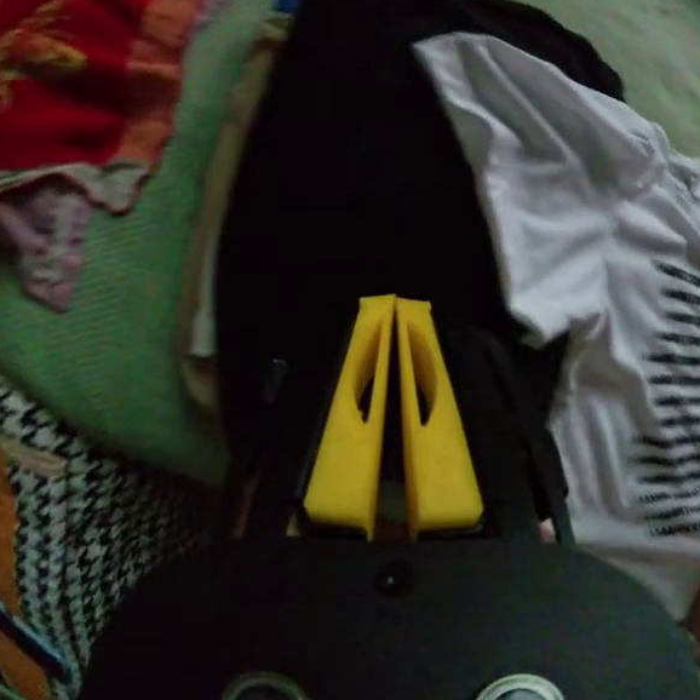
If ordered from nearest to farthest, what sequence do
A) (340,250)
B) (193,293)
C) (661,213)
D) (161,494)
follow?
(340,250) → (193,293) → (661,213) → (161,494)

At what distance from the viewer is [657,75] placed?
0.267 m

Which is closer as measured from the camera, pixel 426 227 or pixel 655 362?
pixel 426 227

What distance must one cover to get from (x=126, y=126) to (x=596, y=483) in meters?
0.604

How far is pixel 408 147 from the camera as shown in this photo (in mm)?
171

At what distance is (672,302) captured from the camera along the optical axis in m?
0.292

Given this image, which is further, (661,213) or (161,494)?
(161,494)

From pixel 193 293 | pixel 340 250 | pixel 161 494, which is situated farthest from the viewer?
pixel 161 494

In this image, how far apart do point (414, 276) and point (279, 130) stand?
0.374 ft

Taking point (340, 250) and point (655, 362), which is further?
point (655, 362)

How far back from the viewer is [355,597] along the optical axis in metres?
0.047

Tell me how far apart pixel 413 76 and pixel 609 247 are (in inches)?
10.65

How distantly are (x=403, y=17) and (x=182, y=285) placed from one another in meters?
0.249

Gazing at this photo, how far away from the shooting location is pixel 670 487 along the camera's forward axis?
0.988ft

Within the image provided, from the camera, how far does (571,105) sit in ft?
0.546

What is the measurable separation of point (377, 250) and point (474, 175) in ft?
0.252

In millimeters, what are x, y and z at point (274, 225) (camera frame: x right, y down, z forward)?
(-43, -67, 177)

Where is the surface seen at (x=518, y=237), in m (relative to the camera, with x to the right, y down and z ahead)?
(0.108, -0.072, 0.194)

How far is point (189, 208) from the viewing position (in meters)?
0.253

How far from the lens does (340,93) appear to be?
0.157m

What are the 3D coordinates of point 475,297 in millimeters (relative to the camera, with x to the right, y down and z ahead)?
(78, -33, 201)

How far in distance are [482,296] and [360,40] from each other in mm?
175

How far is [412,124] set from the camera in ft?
0.548
